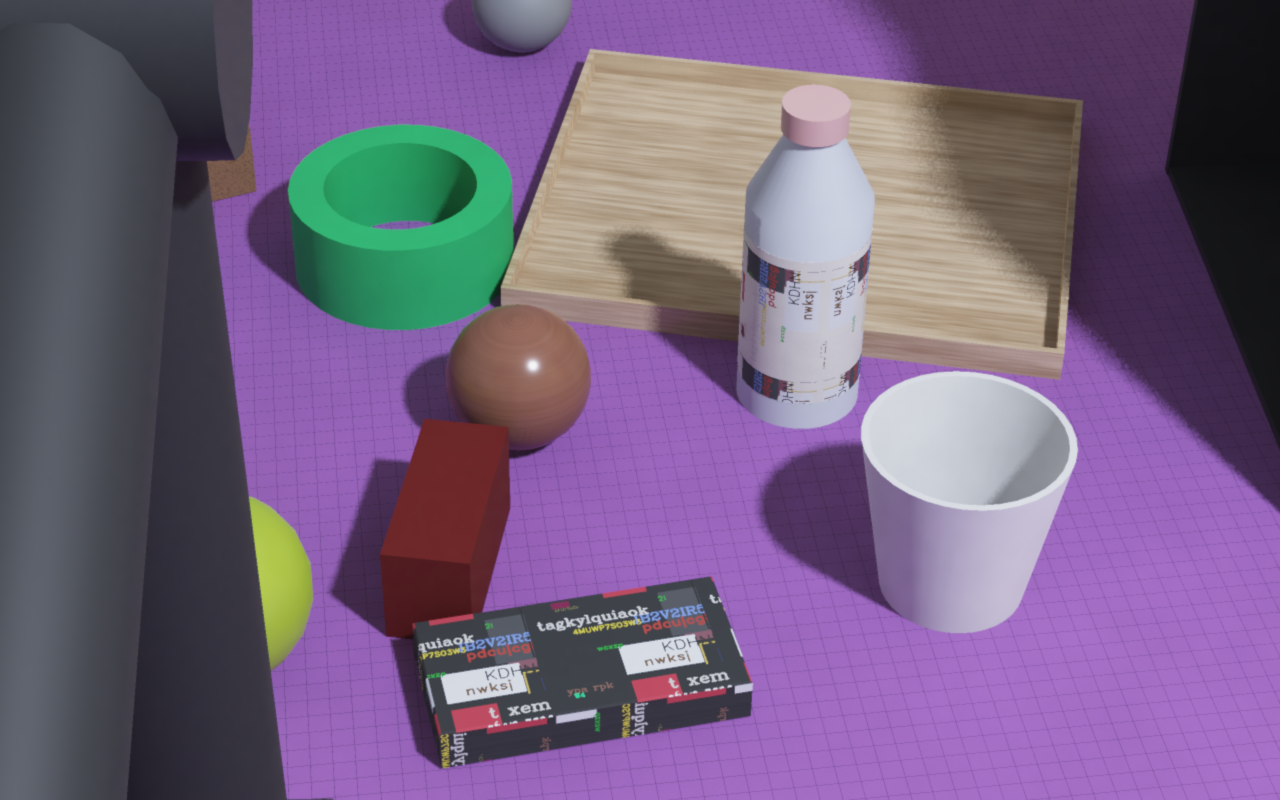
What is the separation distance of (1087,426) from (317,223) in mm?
381

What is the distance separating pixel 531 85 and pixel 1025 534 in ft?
1.614

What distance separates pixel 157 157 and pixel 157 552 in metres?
0.136

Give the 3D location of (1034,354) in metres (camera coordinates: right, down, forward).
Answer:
(0.188, -0.022, 1.178)

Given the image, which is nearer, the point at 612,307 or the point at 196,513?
the point at 196,513

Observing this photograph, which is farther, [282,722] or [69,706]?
[282,722]

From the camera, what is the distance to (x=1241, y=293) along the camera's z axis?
1.232 meters

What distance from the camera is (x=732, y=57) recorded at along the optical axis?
1410 mm

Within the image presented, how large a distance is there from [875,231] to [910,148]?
3.22 inches

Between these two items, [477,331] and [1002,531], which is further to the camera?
[477,331]

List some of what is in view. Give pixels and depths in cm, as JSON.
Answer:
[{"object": "block", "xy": [446, 525], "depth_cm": 102.8}, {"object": "bottle", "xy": [805, 268], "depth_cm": 109.5}]

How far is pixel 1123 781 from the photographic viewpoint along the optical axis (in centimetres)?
98.5

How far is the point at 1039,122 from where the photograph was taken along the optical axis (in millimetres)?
1355

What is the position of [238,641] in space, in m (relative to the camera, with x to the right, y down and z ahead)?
(-0.105, 0.063, 0.646)

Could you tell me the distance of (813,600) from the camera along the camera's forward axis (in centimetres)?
106.4

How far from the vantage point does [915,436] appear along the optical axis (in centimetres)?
106.4

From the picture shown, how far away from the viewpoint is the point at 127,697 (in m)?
0.458

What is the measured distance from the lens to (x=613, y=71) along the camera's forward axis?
4.551 feet
